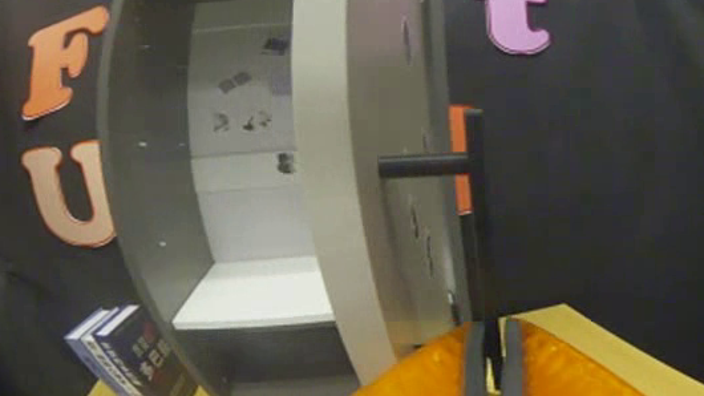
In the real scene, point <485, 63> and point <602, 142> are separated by 0.385 m, point to point.
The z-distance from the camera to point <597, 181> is 0.973 m.
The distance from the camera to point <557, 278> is 1.010 m.
